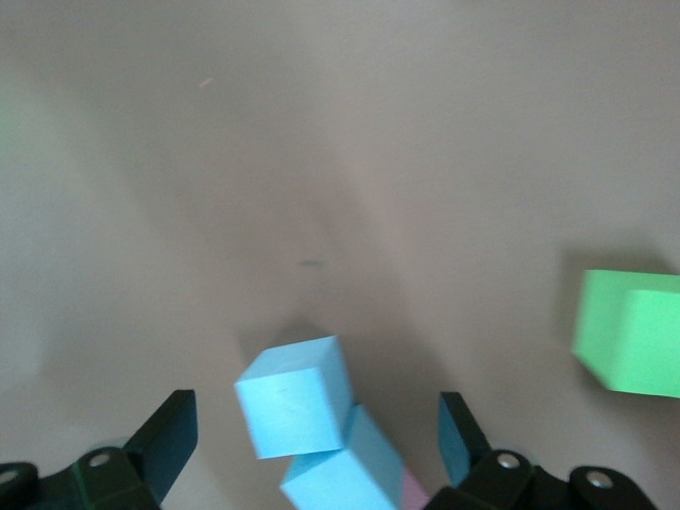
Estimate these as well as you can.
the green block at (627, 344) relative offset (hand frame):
170 mm to the right / 8 mm up / 67 mm forward
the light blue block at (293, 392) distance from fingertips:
115 mm
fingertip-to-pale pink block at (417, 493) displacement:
71 mm to the right / 146 mm down / 161 mm forward
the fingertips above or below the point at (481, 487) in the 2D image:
above
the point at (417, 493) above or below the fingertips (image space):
below
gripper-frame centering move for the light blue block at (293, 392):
23 mm to the left / 36 mm down
